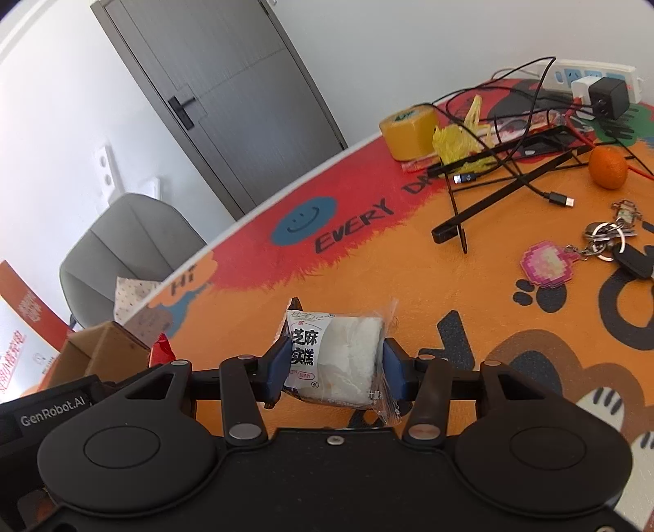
Please tell me the depth of the spot at pixel <397, 30> as seen from the camera.

703 mm or so.

Give me the range from the camera to the spot at pixel <176, 60>.

That's 1244 mm.

How far does the spot at pixel <294, 21> lie from the point of view of this shot?

1183 mm, roughly.

What's farther from the viewpoint: the spot at pixel <390, 92> or the spot at pixel <589, 259>?

It would be the spot at pixel <390, 92>.

How far is it from the spot at pixel <82, 209> over to the spot at pixel <176, 60>?

Around 1063 mm.

Let me know whether the spot at pixel <82, 209> is farther from the camera than 970 mm.

Yes

What's the depth to the spot at pixel <257, 161>?

1751 mm or so.

